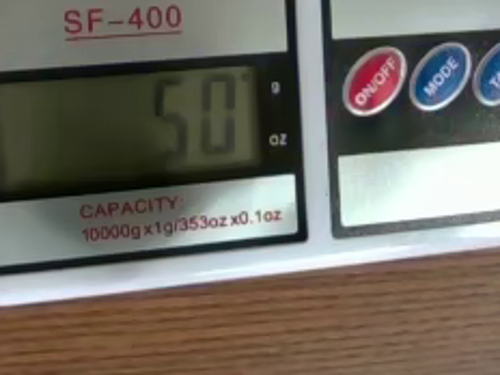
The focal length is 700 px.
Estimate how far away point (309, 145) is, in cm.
14.3
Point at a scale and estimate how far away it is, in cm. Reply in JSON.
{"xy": [274, 24], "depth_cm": 14.0}
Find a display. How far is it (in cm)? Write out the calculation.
Position in the image: (141, 126)
Edge pixels: (120, 77), (128, 180)
Size in pixels = √((128 - 120)² + (180 - 77)²) = 103 px
Real size ≈ 2.0 cm
Depth = focal length · real size / size in pixels = 700 · 2.0 / 103 = 13.6 cm
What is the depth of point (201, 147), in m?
0.139
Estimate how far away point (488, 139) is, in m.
0.149
